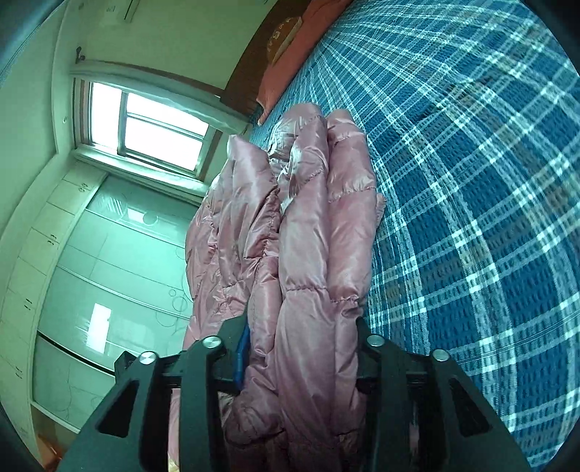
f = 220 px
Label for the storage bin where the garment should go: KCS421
(1) How far is it from the jacket near (290, 225) over to the point at (104, 259)?
Solution: about 97.9 inches
(2) I need to know: is the jacket near (290, 225) nearer the camera than the point at (124, 181) is? Return a boolean.
Solution: true
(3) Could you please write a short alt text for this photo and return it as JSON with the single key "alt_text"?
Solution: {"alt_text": "A gripper's black fingers at a shiny pink garment beside a blue and white checked cover, with a bright window behind."}
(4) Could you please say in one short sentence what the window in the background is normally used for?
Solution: A window is normally used to let daylight and fresh air into a room.
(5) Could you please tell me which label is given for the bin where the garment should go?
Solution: The garment should go in the bin labelled KCS421.
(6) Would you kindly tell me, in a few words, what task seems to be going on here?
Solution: Handling a pink padded garment
